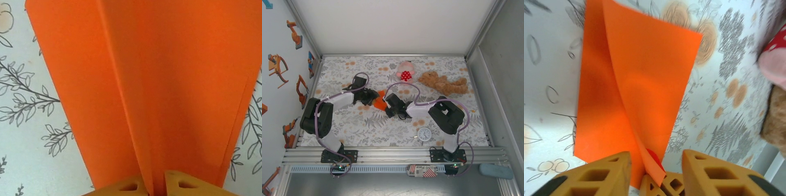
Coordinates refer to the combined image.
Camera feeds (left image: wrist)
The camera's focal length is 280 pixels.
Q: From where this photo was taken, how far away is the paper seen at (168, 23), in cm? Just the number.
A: 10.5
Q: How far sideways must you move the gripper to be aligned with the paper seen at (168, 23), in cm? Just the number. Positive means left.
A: -0.4
